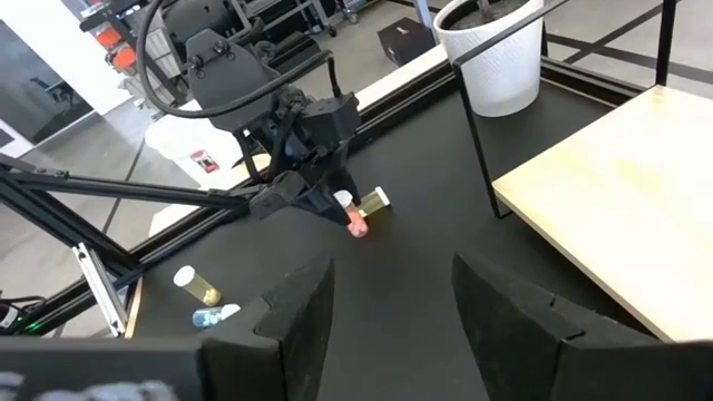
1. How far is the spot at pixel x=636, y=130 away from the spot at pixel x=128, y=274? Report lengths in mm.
723 mm
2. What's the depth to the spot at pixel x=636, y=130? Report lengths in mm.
331 mm
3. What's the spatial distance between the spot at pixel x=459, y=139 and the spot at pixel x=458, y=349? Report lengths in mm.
295 mm
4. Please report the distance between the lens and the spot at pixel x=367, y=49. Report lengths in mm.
3283 mm
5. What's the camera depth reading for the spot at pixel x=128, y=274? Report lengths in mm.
599 mm
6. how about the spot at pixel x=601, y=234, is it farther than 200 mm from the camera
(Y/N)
Y
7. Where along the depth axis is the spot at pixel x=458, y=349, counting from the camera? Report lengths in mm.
310 mm
